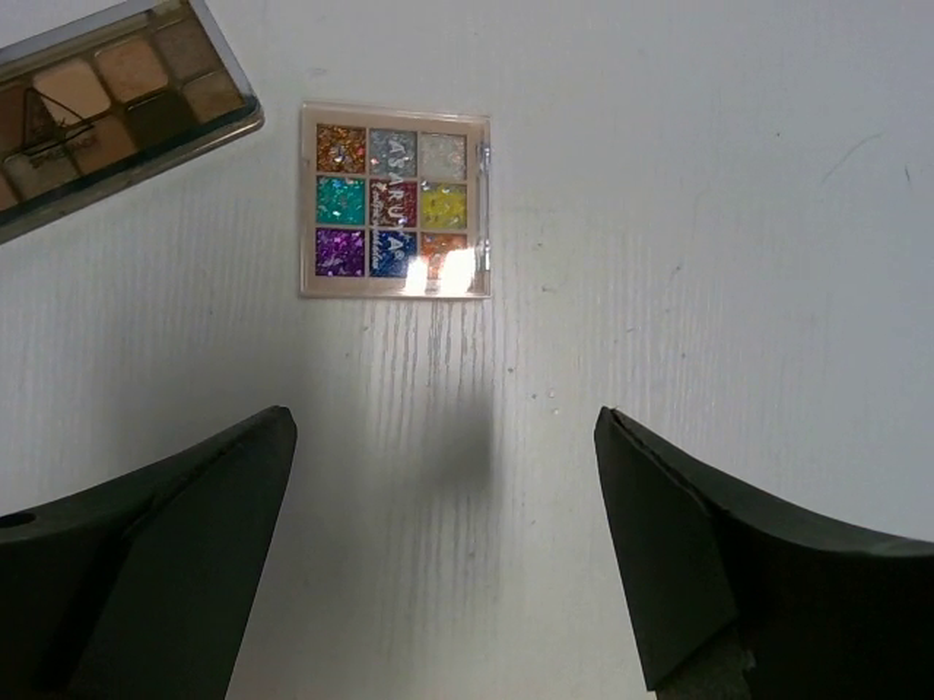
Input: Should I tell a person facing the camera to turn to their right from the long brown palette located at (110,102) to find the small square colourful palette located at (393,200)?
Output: No.
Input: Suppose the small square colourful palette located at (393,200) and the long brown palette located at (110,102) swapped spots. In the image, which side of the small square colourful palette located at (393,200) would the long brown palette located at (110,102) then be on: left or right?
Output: Right.
